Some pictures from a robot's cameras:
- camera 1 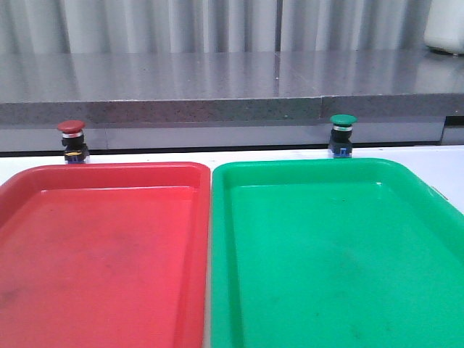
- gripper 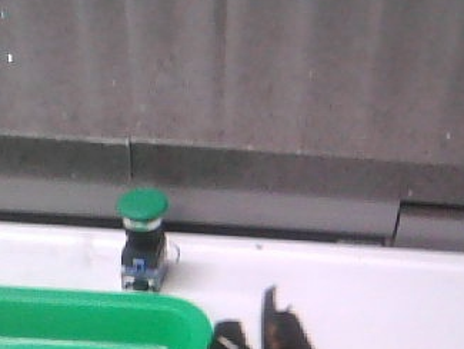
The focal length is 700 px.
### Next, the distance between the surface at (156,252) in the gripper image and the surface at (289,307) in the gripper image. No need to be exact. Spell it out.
eleven centimetres

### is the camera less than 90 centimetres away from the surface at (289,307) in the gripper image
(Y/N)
Y

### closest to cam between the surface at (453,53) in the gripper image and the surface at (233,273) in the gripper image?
the surface at (233,273) in the gripper image

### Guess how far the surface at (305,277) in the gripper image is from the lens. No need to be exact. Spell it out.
fifty-seven centimetres

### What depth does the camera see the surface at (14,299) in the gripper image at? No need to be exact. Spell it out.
forty-nine centimetres

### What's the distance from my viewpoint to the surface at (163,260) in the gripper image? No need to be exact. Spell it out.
fifty-five centimetres

